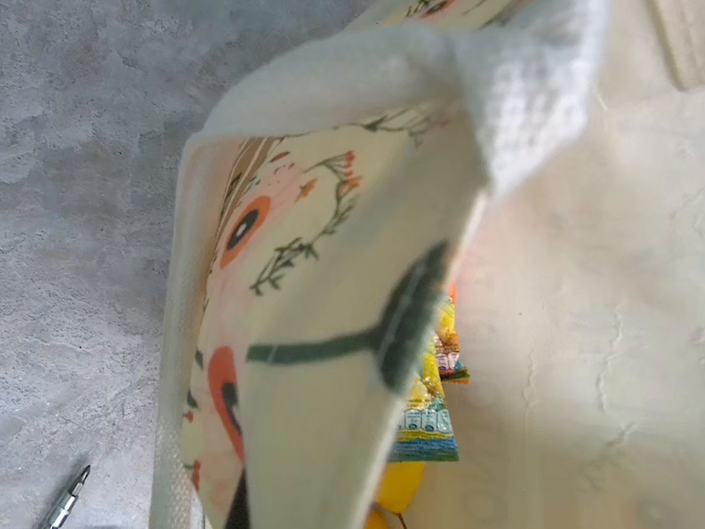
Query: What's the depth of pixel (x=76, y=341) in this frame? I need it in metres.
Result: Roughly 0.251 metres.
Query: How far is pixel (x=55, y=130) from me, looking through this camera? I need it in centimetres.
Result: Roughly 26.1 centimetres.
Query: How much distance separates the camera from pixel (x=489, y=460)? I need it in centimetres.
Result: Roughly 30.9 centimetres.
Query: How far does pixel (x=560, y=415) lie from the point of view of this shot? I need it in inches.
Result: Roughly 11.9 inches.
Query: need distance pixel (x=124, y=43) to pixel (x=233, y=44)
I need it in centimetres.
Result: Roughly 9.7 centimetres.
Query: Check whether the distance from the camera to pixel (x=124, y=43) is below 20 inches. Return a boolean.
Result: True
